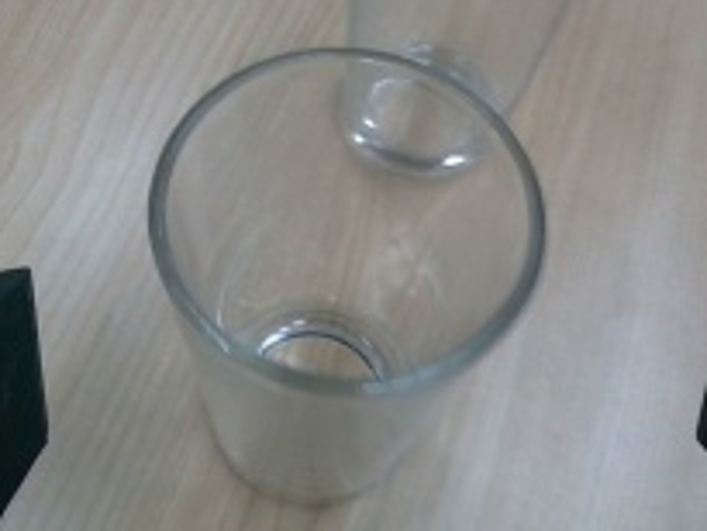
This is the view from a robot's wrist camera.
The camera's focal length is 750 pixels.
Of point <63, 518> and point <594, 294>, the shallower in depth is point <63, 518>.
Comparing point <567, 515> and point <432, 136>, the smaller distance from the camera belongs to point <432, 136>.
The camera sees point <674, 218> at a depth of 254 mm.
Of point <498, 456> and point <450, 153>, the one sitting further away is point <498, 456>.
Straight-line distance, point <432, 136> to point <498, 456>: 107 mm.
